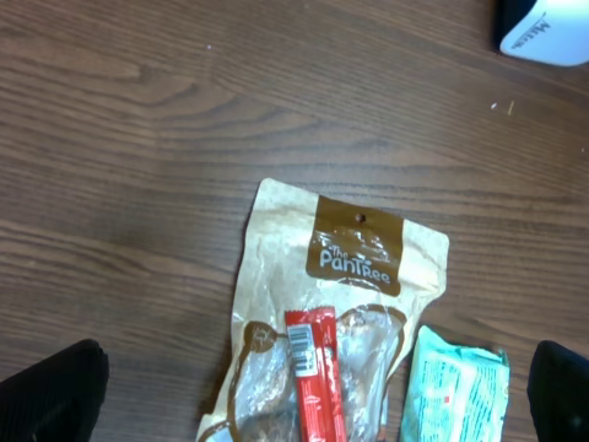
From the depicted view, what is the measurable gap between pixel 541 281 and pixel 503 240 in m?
0.052

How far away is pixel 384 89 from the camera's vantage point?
0.308 metres

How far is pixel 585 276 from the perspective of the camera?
0.337 metres

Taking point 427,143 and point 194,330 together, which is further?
point 427,143

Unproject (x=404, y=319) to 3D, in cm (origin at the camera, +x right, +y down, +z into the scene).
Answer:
(7.8, 7.0, 27.9)

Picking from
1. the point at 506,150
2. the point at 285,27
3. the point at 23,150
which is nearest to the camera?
the point at 23,150

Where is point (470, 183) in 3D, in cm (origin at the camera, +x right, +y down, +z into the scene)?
(14.5, -3.1, 31.9)

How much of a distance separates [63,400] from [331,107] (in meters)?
0.262

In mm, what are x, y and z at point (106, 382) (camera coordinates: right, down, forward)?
(-43, 37, 94)

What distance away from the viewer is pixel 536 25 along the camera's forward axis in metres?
0.288

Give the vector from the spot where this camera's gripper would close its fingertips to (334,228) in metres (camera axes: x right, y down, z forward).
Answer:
(0.025, -0.028, 0.185)

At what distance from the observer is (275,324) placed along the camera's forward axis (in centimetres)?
26.7

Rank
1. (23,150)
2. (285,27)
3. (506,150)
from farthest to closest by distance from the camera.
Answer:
1. (506,150)
2. (285,27)
3. (23,150)

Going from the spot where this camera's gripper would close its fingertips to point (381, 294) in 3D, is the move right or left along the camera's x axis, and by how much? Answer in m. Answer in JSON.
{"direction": "right", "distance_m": 0.056}

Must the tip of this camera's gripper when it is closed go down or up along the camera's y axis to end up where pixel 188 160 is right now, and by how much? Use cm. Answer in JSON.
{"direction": "up", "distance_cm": 7.6}

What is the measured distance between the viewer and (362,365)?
0.274 meters

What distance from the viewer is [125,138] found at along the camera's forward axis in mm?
273

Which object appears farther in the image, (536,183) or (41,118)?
(536,183)

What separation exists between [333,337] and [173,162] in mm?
161

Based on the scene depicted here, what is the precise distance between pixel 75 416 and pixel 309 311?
0.190 m

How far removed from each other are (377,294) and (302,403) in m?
0.087

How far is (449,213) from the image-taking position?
1.033ft

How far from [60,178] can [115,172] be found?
0.034 metres

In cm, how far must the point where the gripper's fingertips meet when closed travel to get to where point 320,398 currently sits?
18.2

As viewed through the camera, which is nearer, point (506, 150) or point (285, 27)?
point (285, 27)

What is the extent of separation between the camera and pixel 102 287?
0.879 ft

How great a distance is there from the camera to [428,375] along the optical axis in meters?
0.285
